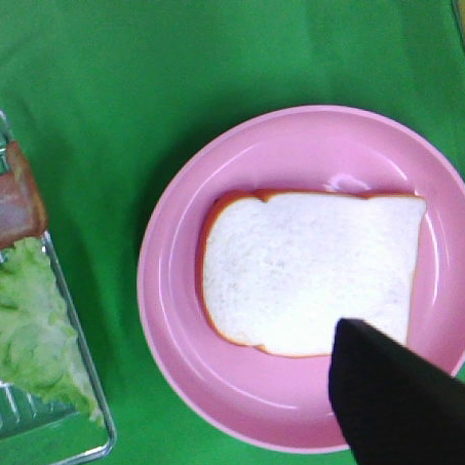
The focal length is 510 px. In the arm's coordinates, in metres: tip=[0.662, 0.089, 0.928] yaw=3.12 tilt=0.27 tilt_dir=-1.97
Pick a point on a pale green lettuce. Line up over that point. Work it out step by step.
Pale green lettuce: at (33, 336)
Spot straight below the gripper: (121, 238)
Gap right in the image ≈ -0.053 m
Gap up in the image ≈ -0.058 m
Image right, in the arm's axes = (cos(yaw), sin(yaw)) = (cos(3.12), sin(3.12)) = (-1.000, 0.022)
Image up, in the arm's axes = (-sin(yaw), cos(yaw)) = (-0.022, -1.000)
Move = gap right * image right + gap up * image up = -0.053 * (-1.000, 0.022) + (-0.058) * (-0.022, -1.000) = (0.054, 0.057) m
Goal = tip + move = (0.662, 0.089) + (0.054, 0.057) = (0.716, 0.146) m
Length of the move = sqrt(0.054^2 + 0.057^2) = 0.079 m
Lined up already (within 0.02 m)? 0.079 >= 0.02, so no
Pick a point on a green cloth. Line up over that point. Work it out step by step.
Green cloth: at (113, 89)
Spot straight below the gripper: (121, 238)
Gap right in the image ≈ -0.005 m
Gap up in the image ≈ 0.091 m
Image right, in the arm's axes = (cos(yaw), sin(yaw)) = (cos(3.12), sin(3.12)) = (-1.000, 0.022)
Image up, in the arm's axes = (-sin(yaw), cos(yaw)) = (-0.022, -1.000)
Move = gap right * image right + gap up * image up = -0.005 * (-1.000, 0.022) + 0.091 * (-0.022, -1.000) = (0.003, -0.091) m
Goal = tip + move = (0.662, 0.089) + (0.003, -0.091) = (0.665, -0.002) m
Length of the move = sqrt(0.003^2 + (-0.091)^2) = 0.091 m
Lined up already (within 0.02 m)? 0.091 >= 0.02, so no
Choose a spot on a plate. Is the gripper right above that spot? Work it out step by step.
Plate: at (266, 399)
Spot straight below the gripper: (121, 238)
Gap right in the image ≈ 0.091 m
Gap up in the image ≈ -0.100 m
Image right, in the arm's axes = (cos(yaw), sin(yaw)) = (cos(3.12), sin(3.12)) = (-1.000, 0.022)
Image up, in the arm's axes = (-sin(yaw), cos(yaw)) = (-0.022, -1.000)
Move = gap right * image right + gap up * image up = 0.091 * (-1.000, 0.022) + (-0.100) * (-0.022, -1.000) = (-0.089, 0.102) m
Goal = tip + move = (0.662, 0.089) + (-0.089, 0.102) = (0.573, 0.191) m
Length of the move = sqrt((-0.089)^2 + 0.102^2) = 0.135 m
Lined up (within 0.02 m)? 0.135 >= 0.02, so no
